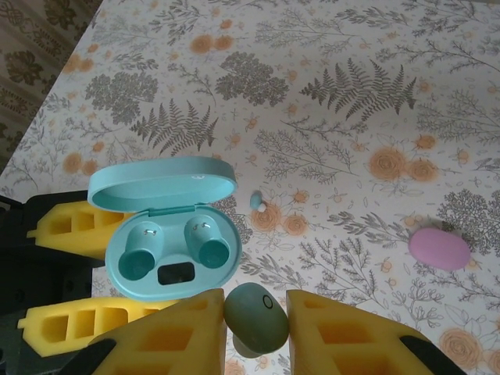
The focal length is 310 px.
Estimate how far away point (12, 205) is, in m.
0.165
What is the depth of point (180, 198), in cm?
14.1
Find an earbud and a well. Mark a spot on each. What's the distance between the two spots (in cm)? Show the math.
Earbud: at (255, 312), depth ≈ 8.3 cm
Well: at (209, 251), depth ≈ 14.0 cm
Difference in the image plane ≈ 2.1 cm
Depth difference = 14.0 − 8.3 = 5.7 cm
Distance = √(difference in the image plane² + depth difference²) = √(2.1² + 5.7²) = 6.1 cm
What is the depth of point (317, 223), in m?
0.397
